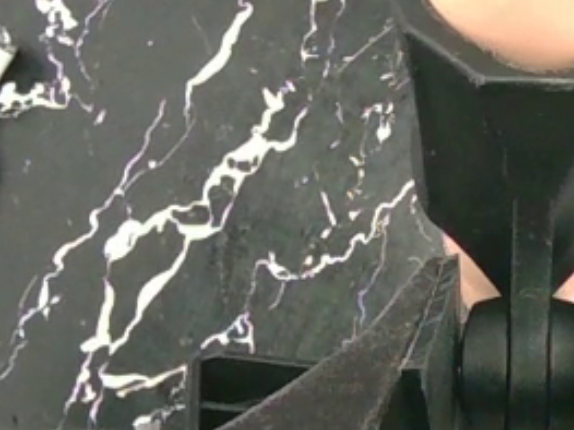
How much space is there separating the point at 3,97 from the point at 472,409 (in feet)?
1.38

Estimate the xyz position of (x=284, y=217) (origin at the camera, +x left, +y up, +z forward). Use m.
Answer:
(-0.001, -0.001, 0.462)

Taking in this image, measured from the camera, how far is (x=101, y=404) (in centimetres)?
46.4

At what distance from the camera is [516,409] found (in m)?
0.13

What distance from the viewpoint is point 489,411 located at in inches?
5.29

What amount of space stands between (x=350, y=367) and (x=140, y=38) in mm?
423

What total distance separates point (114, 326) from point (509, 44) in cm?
38.3

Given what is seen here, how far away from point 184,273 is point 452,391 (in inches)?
13.64

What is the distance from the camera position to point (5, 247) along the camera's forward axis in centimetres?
49.5

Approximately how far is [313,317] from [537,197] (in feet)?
1.09

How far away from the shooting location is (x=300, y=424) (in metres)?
0.09

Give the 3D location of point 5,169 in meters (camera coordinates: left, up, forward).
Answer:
(0.130, 0.023, 0.505)

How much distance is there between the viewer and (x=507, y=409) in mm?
131

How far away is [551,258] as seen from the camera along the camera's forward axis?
0.13 m

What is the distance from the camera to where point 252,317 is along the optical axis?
455mm

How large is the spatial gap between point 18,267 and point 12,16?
0.13m

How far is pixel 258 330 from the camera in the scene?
17.82 inches

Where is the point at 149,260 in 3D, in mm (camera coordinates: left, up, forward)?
(60, -21, 475)
